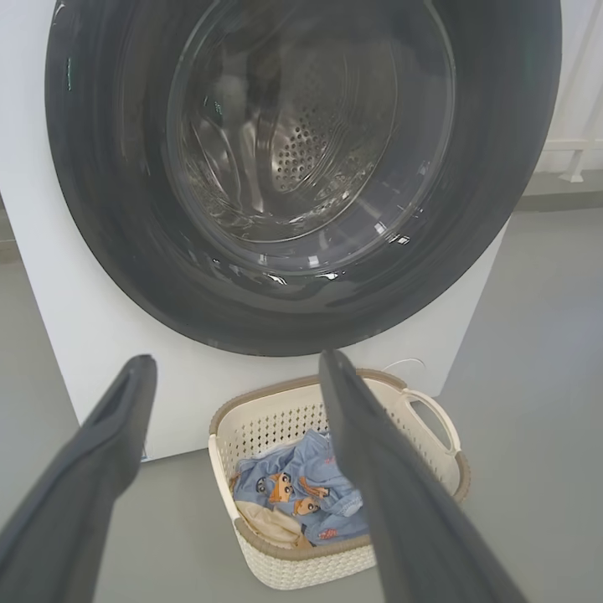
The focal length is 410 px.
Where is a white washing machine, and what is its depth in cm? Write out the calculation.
Position in the image: (265, 153)
Opposite edges: (14, 229), (503, 229)
Span in pixels = 503 − 14 = 489 px
Actual span ≈ 51.4 cm
Distance = focal length × actual span / span in pixels = 410 × 51.4 / 489 = 43.1 cm
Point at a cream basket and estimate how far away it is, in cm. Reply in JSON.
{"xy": [265, 420], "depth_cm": 58.1}
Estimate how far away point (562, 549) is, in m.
0.506
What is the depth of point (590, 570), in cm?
48.2
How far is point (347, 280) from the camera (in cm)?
48.6
